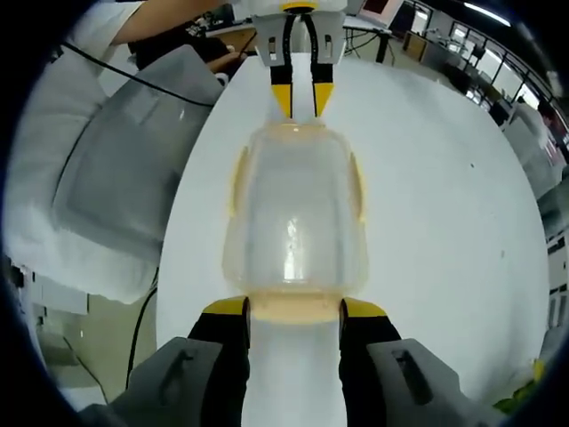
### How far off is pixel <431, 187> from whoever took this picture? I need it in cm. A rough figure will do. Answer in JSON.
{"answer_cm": 24}

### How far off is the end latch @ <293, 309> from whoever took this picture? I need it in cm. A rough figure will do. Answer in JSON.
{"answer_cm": 12}

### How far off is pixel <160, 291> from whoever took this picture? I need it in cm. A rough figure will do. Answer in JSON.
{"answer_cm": 19}

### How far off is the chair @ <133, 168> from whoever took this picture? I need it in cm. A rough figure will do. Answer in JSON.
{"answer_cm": 20}

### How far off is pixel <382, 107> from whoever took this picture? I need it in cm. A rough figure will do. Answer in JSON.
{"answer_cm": 33}

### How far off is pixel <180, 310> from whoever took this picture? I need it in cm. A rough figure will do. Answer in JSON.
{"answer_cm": 18}

